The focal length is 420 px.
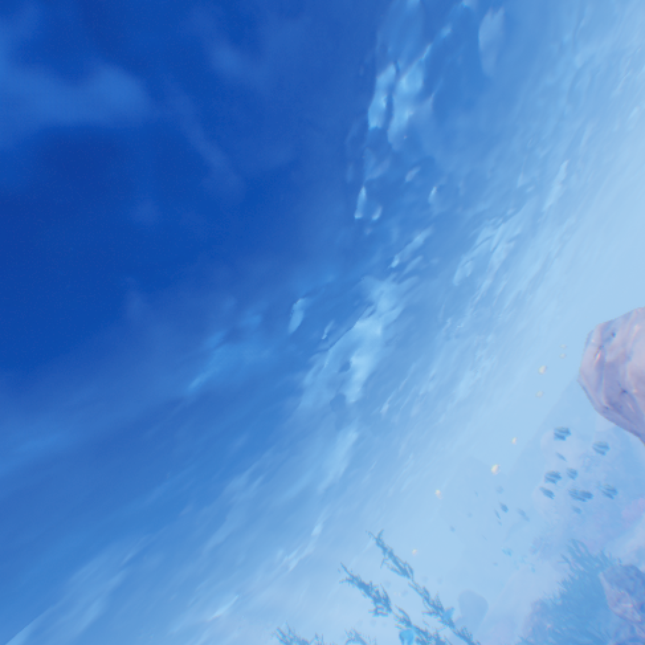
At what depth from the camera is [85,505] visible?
11.0 metres

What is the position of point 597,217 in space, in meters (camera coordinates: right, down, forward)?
(26.78, -10.12, 40.03)

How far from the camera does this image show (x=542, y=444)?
33209 millimetres

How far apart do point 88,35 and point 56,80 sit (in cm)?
78

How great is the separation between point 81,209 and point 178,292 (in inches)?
107

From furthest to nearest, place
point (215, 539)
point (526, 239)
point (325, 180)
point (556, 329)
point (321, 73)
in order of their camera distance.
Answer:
1. point (556, 329)
2. point (526, 239)
3. point (215, 539)
4. point (325, 180)
5. point (321, 73)

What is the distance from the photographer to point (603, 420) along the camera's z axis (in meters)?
26.0

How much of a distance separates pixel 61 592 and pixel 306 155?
44.7ft

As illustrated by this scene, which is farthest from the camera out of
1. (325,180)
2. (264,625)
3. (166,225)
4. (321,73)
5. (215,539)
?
(264,625)

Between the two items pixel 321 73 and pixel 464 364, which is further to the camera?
pixel 464 364

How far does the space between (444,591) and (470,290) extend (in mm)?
40780

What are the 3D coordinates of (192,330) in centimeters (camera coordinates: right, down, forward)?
(-315, 21, 1053)

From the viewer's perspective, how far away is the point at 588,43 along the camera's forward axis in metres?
18.2

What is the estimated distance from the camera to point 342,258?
13.4m

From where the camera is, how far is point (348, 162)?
11366mm

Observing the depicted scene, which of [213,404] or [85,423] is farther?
[213,404]

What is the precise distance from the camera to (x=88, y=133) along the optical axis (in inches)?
270

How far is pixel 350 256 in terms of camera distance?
1367cm

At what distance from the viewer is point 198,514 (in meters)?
15.2

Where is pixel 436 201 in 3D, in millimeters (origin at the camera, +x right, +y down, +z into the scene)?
(4319, -4526, 15838)

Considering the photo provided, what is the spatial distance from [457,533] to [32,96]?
5489 cm

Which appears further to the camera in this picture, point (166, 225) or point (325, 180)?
point (325, 180)

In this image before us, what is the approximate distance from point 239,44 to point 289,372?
968 centimetres
